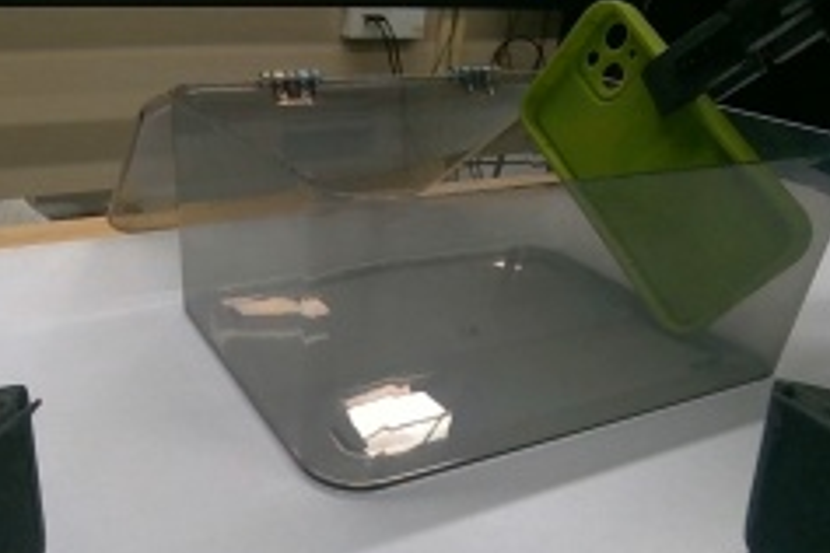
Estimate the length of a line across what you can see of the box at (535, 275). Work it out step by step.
Physical span ≈ 25.3 cm
Edges: (185, 282), (815, 270)
Apparent span = √((815 − 185)² + (282 − 270)²) = 630 px
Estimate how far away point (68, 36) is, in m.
1.290
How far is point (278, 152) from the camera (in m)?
0.355
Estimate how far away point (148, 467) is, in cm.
25.3
